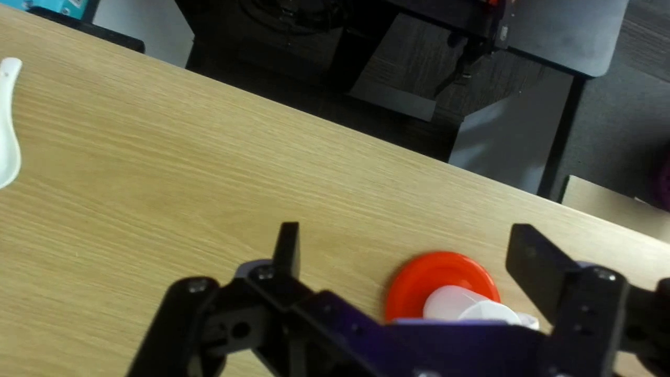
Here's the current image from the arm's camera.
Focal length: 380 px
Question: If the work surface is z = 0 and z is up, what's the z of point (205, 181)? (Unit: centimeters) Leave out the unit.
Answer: 0.0

